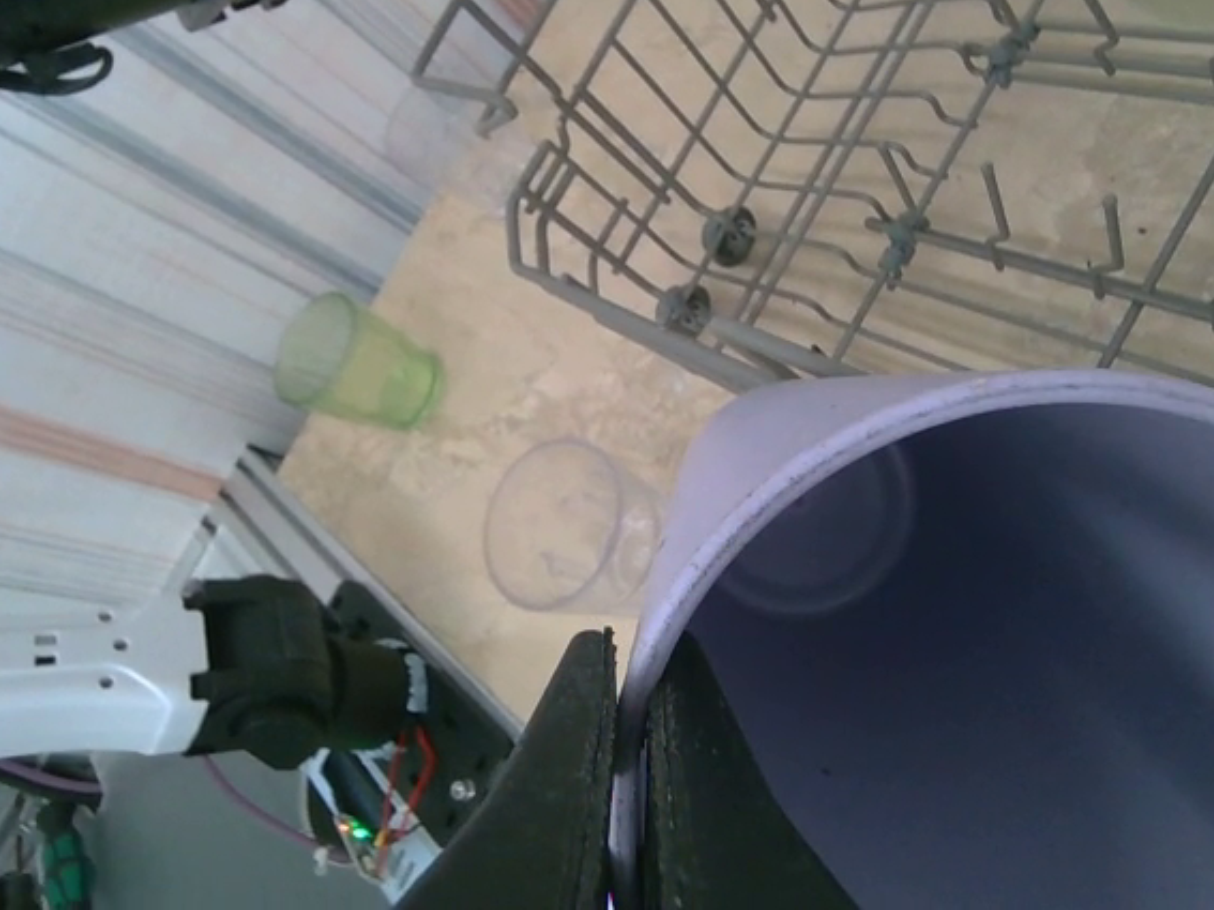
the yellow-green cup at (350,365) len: 11.4 centimeters
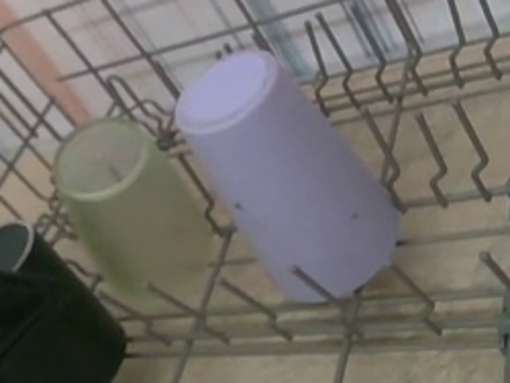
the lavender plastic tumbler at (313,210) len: 14.6 centimeters
